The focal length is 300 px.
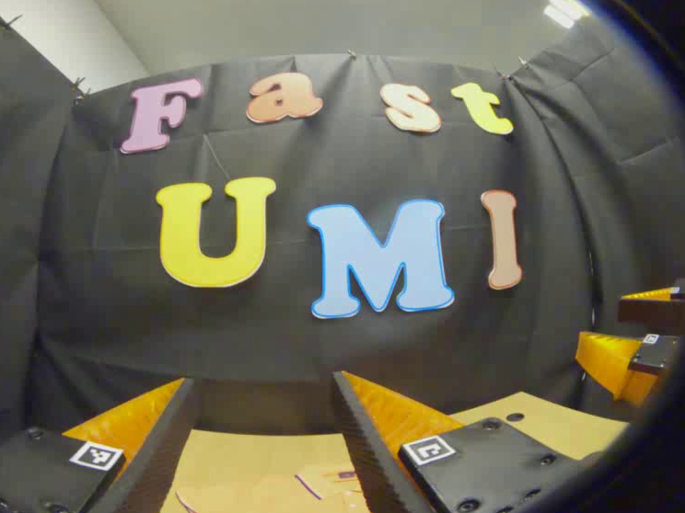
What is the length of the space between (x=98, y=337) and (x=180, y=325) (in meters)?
0.301

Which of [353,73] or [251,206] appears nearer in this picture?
[251,206]

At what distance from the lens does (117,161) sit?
2.403ft

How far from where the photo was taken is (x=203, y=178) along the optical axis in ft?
2.520

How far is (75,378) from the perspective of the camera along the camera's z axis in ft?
1.871

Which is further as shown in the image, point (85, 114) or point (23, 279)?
point (85, 114)

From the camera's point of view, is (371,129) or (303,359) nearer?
(303,359)

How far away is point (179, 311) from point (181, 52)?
2478 millimetres

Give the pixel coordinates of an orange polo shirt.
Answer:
[288, 506]

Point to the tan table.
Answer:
[546,423]

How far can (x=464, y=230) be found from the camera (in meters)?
0.808

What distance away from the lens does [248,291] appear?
723mm

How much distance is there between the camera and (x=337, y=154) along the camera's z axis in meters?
0.824

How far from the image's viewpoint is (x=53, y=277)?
0.622m

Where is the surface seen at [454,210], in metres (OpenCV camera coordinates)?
(0.336, -0.143, 0.817)

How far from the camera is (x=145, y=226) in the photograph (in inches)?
28.03

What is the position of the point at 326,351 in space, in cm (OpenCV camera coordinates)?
(-3.0, 27.2, 71.1)

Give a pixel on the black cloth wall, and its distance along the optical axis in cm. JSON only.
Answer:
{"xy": [261, 349], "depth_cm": 69.6}

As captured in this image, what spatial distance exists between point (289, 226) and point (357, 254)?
0.654 feet

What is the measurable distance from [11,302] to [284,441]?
3.226 feet
